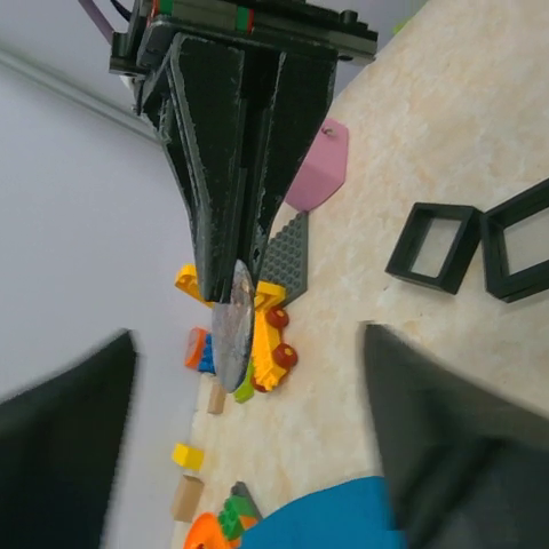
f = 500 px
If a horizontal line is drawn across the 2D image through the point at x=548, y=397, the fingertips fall above it.
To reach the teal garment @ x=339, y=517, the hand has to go right.
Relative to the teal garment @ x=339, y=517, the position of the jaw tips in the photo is higher.
